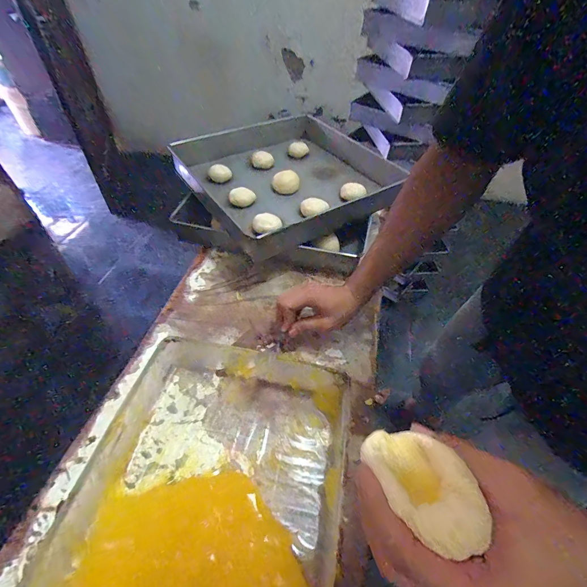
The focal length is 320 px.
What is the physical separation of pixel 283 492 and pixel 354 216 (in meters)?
0.510

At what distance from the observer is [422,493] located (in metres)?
0.193

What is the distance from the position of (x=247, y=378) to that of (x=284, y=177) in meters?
0.473

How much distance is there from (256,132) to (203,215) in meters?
0.334

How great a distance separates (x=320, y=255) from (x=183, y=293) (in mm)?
282

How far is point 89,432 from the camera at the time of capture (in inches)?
17.45

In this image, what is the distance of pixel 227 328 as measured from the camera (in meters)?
0.570

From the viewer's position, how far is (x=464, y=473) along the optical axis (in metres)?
0.195

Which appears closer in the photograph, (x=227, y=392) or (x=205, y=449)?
(x=205, y=449)

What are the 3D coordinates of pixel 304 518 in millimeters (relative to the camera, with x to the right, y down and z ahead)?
(13, 269, 385)

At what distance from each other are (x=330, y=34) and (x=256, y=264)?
732 millimetres

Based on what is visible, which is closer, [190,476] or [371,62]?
[190,476]

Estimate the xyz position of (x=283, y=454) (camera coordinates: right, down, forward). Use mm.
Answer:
(-13, 218, 435)

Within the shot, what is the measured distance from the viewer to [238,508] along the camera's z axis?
39.2 centimetres

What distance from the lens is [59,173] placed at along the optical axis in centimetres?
50.5

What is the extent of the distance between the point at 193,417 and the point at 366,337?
0.306 metres

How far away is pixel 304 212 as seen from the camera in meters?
0.680

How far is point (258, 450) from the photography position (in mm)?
436

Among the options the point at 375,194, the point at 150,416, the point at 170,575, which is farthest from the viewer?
the point at 375,194

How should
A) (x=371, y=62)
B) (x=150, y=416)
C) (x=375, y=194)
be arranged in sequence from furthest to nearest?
(x=371, y=62) → (x=375, y=194) → (x=150, y=416)

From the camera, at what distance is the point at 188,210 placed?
688 mm

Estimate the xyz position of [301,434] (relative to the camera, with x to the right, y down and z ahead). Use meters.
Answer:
(0.012, 0.198, 0.452)

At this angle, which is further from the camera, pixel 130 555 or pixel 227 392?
pixel 227 392
